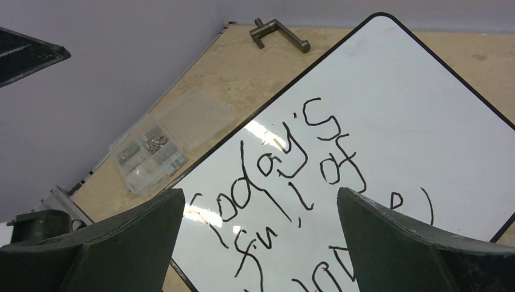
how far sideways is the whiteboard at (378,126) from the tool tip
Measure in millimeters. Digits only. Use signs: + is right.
144

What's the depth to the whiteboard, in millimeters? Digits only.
323

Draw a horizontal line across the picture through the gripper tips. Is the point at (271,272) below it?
yes

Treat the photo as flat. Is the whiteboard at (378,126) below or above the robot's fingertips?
above

